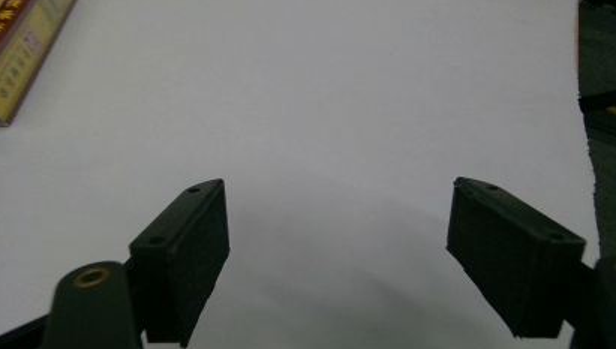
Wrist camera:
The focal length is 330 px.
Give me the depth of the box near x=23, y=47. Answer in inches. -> Around 6.6 in.
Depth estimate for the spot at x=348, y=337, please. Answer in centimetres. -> It's 11.7 cm away.
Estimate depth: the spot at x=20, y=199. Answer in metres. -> 0.134 m or so.
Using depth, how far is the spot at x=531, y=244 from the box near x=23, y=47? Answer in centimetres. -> 23.2 cm
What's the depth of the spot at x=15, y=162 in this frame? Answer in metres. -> Roughly 0.143 m from the viewpoint.
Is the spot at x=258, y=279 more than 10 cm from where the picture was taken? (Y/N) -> Y
